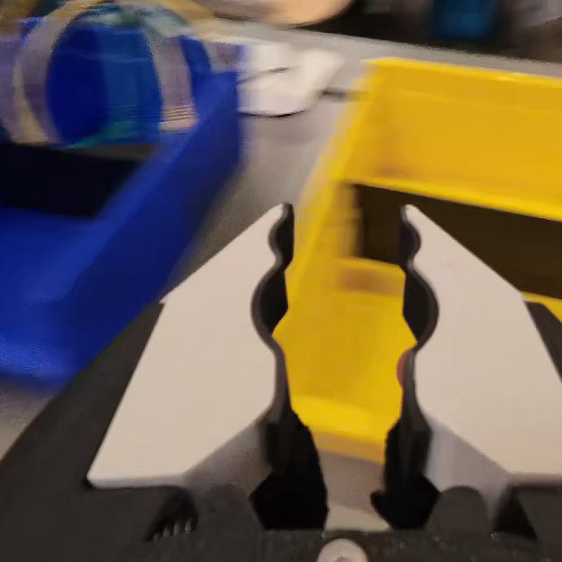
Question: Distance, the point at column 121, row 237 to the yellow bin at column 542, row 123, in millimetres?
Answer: 328 mm

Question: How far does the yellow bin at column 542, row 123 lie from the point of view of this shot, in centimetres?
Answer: 34.1 cm

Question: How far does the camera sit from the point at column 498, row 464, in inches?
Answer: 2.4 in

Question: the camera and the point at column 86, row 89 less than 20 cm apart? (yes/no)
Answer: no

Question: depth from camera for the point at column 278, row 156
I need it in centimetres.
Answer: 45.1 cm

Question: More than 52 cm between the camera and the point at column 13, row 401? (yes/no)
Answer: no

